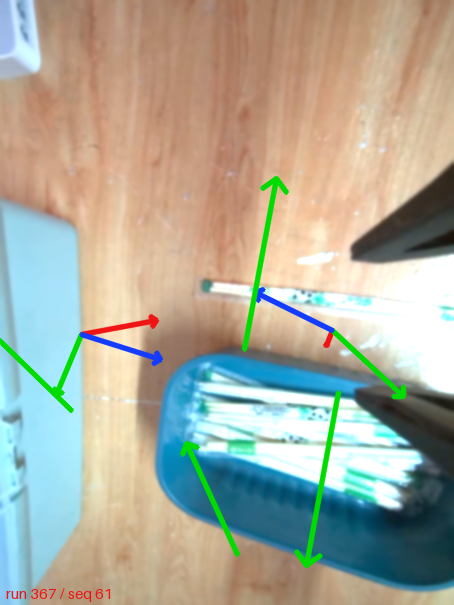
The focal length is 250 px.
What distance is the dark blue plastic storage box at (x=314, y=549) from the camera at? Approximately 8.2 in.
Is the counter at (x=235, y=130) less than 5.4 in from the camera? Nope.
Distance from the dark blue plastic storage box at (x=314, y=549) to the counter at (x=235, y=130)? Somewhere around 14.8 in.
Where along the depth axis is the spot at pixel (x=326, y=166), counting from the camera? Approximately 8.9 in.
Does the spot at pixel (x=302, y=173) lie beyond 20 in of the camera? Nope.
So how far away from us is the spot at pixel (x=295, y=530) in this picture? Maybe 8.7 in.
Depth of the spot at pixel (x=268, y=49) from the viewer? About 8.8 in.
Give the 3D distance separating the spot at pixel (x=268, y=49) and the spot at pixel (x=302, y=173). It comes to 3.8 in.
